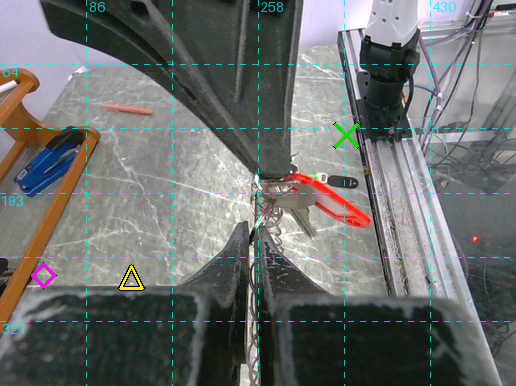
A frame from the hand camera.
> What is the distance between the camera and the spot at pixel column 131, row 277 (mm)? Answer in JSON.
{"answer_mm": 469}
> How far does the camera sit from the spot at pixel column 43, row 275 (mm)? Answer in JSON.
{"answer_mm": 491}
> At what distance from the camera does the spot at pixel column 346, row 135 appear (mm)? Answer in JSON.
{"answer_mm": 579}
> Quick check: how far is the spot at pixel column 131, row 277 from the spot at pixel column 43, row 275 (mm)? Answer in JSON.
{"answer_mm": 149}
